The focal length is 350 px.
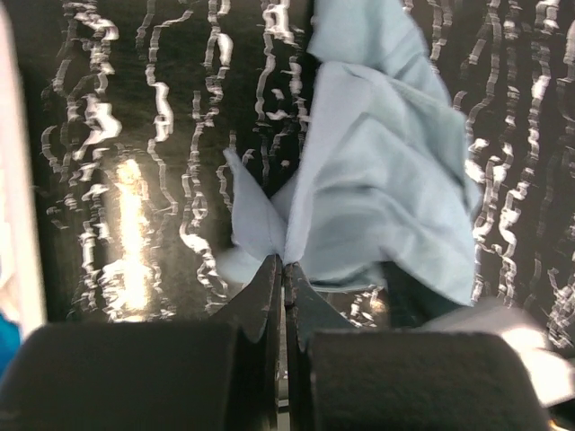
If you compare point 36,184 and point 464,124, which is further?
point 464,124

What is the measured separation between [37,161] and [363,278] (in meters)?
0.328

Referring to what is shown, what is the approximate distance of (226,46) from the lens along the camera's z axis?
12.72 inches

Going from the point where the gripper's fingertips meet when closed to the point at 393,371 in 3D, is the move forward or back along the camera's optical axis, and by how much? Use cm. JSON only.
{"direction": "back", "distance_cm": 11.2}

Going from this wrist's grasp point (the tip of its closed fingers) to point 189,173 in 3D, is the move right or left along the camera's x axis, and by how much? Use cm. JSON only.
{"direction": "left", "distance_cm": 9.5}

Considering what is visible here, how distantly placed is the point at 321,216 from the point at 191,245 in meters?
0.135

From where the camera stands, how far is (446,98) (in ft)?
1.198

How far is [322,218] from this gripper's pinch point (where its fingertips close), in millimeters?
179

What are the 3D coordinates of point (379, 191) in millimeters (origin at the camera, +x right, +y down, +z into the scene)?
(86, -26, 332)

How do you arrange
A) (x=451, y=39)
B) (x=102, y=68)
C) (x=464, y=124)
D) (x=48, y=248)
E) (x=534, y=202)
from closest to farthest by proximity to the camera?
(x=102, y=68), (x=48, y=248), (x=464, y=124), (x=451, y=39), (x=534, y=202)

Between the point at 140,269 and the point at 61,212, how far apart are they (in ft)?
0.290

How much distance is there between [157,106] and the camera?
1.050 ft

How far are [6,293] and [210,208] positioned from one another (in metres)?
0.178

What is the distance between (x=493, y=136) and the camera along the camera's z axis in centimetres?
41.3

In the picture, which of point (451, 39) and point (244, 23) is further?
point (451, 39)

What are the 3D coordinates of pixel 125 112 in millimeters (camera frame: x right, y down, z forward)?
(-148, -96, 315)

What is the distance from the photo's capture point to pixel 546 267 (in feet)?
1.566

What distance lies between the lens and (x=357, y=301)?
40.4cm

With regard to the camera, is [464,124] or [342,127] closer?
[342,127]

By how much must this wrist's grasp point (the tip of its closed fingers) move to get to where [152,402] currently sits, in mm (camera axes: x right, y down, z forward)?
(-12, -1, -115)

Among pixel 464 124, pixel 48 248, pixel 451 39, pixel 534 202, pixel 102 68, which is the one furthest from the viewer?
pixel 534 202

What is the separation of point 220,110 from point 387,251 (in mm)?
209

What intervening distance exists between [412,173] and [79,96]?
312mm

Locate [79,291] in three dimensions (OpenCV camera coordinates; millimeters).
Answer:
(-204, 71, 338)

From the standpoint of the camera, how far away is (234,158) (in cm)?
34.7

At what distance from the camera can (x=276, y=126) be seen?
35.0 cm

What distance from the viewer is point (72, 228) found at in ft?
1.066
